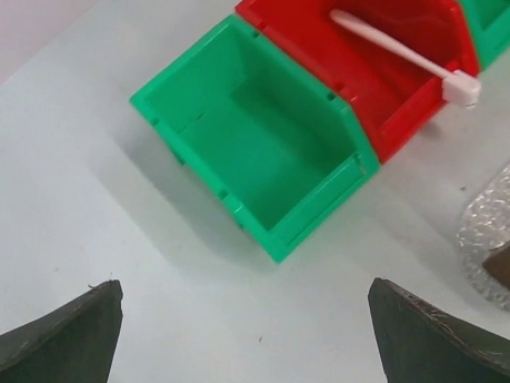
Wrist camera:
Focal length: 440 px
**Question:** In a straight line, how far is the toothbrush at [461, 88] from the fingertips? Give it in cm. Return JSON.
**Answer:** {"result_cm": 28.3}

